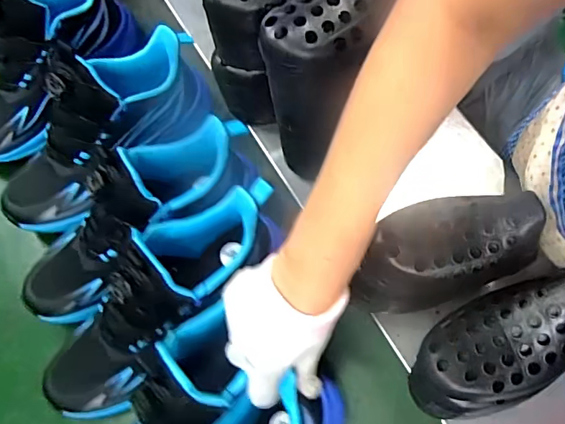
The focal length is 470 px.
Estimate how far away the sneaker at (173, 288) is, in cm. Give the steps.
Edge pixels: (237, 186), (99, 417)
True span across the line of sight ≈ 25.1 cm
Span in pixels = √((237 − 99)² + (417 − 186)²) = 269 px
Distance from the camera = focal length × true span ÷ span in pixels = 470 × 25.1 ÷ 269 = 43.9 cm
